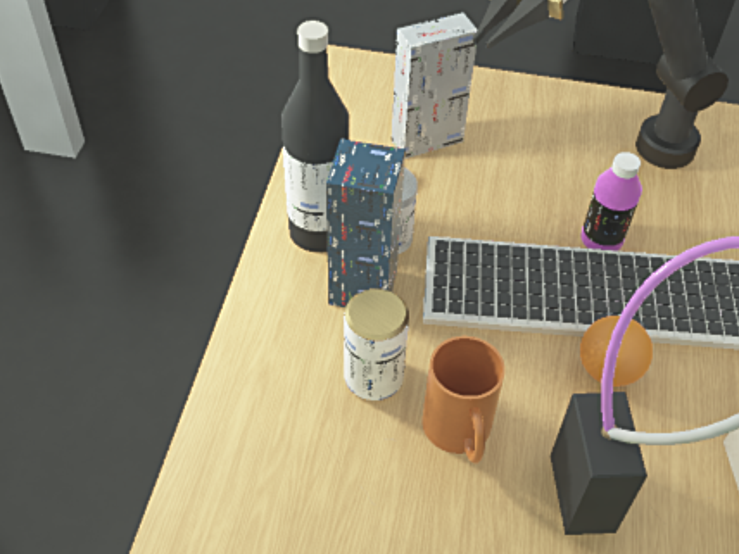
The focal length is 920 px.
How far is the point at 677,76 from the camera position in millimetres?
1161

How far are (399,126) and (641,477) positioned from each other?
0.60 metres

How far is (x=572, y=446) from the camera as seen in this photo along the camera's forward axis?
88.5 cm

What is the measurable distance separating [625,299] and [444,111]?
1.136 ft

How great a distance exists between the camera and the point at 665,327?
106.9 centimetres

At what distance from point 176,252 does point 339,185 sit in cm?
149.2

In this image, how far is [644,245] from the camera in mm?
1172

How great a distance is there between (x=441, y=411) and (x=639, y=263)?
1.191 feet

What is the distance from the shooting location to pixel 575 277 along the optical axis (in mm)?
1114

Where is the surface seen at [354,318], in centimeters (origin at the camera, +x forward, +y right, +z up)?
(93.6, -1.5, -4.2)

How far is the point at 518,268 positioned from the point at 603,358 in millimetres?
179

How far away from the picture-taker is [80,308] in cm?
224.3

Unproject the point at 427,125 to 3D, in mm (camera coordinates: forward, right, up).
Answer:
(1231, 77, 202)

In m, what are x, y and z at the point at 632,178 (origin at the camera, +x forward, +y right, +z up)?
(1.081, 0.309, 0.115)

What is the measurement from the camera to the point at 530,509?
0.94m

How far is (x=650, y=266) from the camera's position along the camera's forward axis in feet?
3.71

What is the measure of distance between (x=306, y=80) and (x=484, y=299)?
0.33 m

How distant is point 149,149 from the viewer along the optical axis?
8.534 feet
